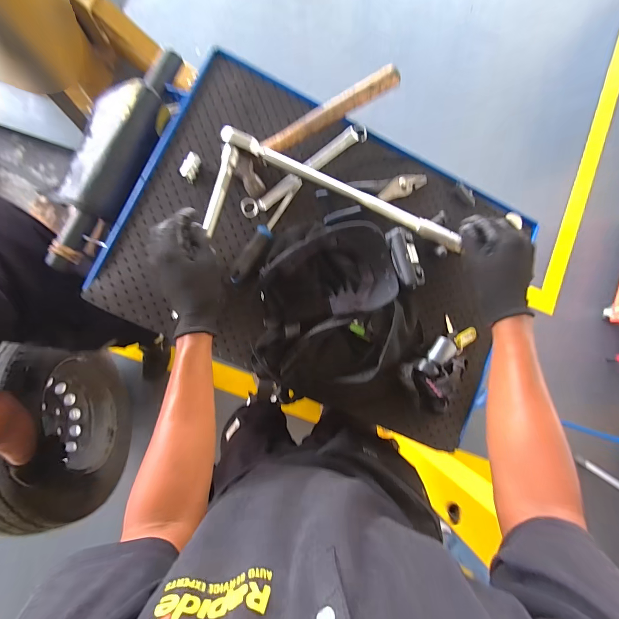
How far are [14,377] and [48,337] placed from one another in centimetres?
31.6

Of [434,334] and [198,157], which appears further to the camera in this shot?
[434,334]

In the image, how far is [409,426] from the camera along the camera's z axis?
55.5 cm

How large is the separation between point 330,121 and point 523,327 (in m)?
0.445

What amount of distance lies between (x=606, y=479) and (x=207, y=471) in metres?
2.331

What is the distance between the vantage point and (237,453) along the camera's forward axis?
62.4 cm

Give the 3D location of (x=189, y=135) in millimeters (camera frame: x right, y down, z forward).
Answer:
(-203, -295, 522)

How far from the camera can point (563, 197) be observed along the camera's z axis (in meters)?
1.739

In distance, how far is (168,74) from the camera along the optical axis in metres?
0.560

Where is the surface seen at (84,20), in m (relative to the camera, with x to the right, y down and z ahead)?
(-0.949, -1.217, 1.302)

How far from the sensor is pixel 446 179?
0.580m

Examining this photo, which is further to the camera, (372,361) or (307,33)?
(307,33)

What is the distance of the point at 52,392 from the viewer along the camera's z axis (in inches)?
42.15

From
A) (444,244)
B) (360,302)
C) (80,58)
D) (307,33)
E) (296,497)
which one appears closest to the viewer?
(296,497)

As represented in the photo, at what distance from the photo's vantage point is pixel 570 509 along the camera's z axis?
344 millimetres

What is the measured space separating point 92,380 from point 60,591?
3.775ft

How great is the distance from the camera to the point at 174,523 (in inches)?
13.39

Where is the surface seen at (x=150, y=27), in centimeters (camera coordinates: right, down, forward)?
(-76.0, -135.4, 148.1)

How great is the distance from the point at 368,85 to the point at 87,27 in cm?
156.6

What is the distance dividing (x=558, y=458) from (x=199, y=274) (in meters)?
0.494

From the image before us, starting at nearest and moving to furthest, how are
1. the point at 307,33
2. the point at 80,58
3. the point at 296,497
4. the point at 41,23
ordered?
1. the point at 296,497
2. the point at 41,23
3. the point at 80,58
4. the point at 307,33

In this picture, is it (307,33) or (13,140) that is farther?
(307,33)

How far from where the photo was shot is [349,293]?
0.502 meters
